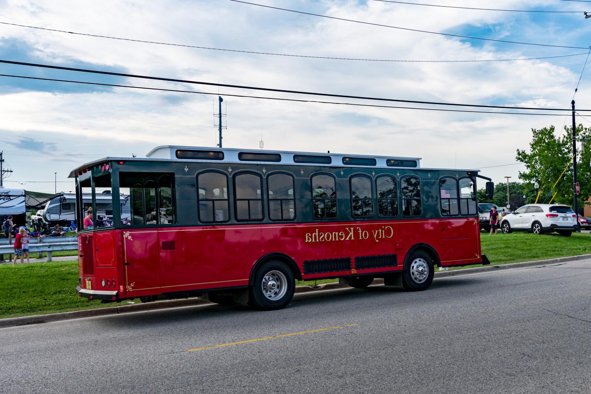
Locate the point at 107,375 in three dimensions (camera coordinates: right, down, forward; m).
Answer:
(-2.12, 2.01, 5.98)

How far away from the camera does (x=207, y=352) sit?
694 cm

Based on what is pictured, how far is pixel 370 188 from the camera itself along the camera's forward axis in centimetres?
1230

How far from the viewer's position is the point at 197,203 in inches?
390

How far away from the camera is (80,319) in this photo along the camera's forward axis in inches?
410

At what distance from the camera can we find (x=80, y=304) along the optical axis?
1162 centimetres

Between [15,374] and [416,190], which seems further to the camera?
[416,190]

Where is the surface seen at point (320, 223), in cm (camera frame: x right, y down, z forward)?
(55, 56, 1141)

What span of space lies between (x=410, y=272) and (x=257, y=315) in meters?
4.43

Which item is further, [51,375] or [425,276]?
[425,276]

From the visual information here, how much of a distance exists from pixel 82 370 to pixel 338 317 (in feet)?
14.5

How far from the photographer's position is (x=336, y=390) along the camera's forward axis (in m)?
5.21

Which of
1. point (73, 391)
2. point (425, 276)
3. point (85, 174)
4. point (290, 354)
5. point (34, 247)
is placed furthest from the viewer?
point (34, 247)

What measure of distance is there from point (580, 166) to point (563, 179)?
126 inches

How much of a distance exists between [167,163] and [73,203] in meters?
38.3

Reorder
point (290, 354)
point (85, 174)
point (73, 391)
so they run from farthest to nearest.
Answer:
point (85, 174)
point (290, 354)
point (73, 391)

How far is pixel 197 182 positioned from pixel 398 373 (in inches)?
220

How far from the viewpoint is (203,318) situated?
988 cm

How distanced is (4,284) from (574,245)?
22.1 metres

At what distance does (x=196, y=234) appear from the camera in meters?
9.84

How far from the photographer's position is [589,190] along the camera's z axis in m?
45.5

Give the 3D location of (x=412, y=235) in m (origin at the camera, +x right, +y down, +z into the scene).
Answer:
(2.82, 0.94, 12.79)

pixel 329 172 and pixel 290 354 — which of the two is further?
pixel 329 172
